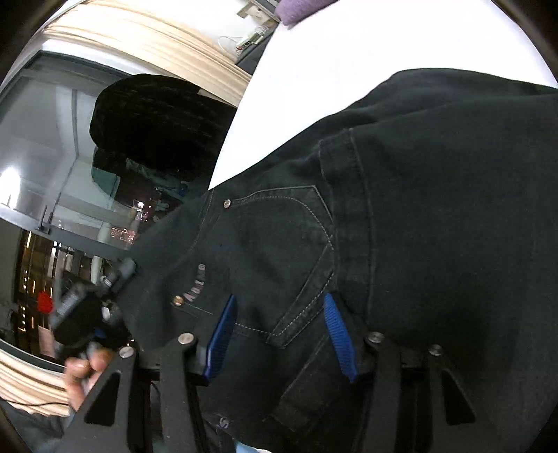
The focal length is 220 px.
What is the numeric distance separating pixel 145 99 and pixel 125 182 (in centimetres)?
150.9

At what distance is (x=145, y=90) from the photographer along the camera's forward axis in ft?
2.332

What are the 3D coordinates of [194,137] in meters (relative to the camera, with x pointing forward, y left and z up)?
(0.872, 0.396, 0.480)

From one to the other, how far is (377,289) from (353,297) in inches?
0.60

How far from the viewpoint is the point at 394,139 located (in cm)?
11.4

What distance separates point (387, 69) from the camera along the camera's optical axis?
151 mm

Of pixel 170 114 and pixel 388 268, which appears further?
pixel 170 114

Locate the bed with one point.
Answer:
[331, 52]

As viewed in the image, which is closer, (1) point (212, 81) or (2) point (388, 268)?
(2) point (388, 268)

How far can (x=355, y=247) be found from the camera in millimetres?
125

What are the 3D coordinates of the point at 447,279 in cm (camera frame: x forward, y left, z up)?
(8.7, -8.8, -2.1)

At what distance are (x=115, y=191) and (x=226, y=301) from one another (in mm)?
2393

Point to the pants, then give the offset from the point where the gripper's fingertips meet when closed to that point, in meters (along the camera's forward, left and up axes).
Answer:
(419,209), offset (-0.024, -0.079, 0.055)

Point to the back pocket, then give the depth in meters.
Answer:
[279,258], 0.170 meters

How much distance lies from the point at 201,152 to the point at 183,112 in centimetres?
24.4

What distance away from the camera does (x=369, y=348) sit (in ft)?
0.245

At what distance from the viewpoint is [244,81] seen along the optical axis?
53.68 inches

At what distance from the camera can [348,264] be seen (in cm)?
12.6

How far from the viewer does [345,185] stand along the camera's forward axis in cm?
13.4

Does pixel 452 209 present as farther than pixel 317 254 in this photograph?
No
